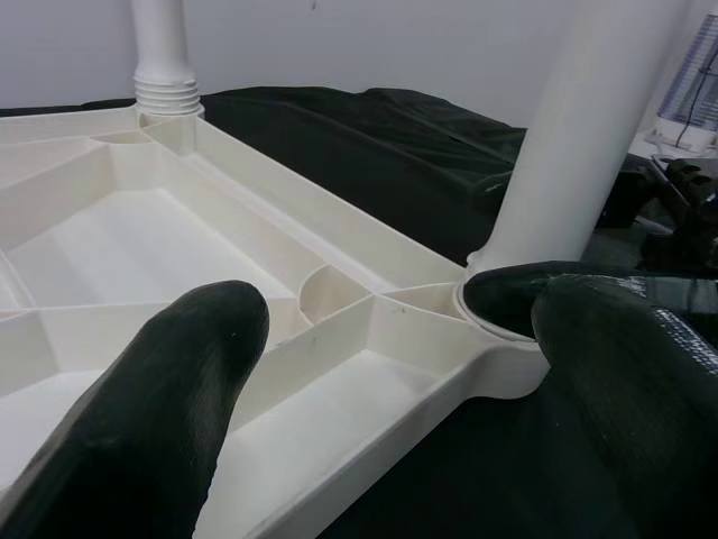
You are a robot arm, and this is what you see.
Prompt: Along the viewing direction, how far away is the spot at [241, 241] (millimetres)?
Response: 283 millimetres

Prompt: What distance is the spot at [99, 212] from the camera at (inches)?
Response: 11.7 inches

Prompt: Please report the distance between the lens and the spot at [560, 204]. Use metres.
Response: 0.185 metres

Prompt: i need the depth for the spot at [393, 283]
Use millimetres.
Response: 259 millimetres

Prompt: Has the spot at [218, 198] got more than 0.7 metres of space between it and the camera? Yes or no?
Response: no

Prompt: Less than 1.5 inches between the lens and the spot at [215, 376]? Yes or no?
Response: no

